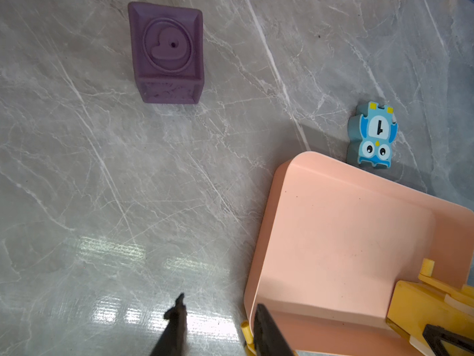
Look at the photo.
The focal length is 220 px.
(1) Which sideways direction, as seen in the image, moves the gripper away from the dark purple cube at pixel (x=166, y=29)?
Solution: Right.
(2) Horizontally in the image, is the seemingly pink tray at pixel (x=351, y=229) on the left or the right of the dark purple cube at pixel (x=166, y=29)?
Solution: Right.
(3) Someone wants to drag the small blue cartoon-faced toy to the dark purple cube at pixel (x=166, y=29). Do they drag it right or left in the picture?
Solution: Left.
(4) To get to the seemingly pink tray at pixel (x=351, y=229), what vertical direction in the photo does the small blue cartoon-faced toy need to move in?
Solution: Down.
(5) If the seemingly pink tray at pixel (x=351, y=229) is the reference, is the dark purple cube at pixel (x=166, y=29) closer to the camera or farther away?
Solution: Closer.
